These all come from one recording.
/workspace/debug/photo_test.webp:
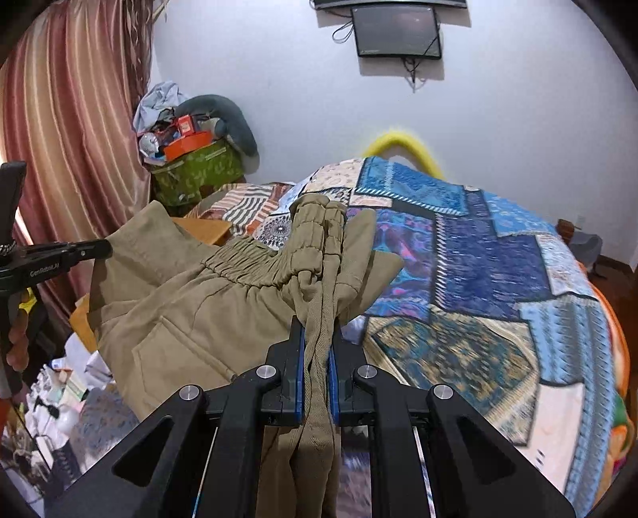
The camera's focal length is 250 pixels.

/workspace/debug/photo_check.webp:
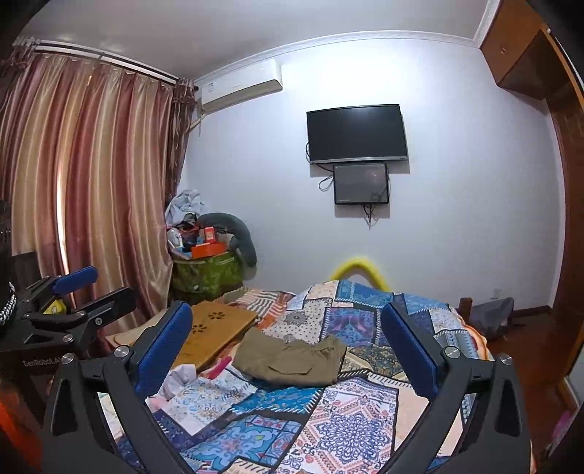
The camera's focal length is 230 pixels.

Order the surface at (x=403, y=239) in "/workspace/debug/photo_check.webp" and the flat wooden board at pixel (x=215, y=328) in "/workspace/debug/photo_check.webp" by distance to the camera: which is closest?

flat wooden board at pixel (x=215, y=328) in "/workspace/debug/photo_check.webp"

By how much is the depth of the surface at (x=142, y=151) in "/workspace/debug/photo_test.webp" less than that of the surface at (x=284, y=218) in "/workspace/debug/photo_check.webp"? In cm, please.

61.2

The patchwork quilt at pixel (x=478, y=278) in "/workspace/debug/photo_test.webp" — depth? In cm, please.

32.3

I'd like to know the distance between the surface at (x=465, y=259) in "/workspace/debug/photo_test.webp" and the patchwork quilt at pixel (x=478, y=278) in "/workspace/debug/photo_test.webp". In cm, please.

5.1

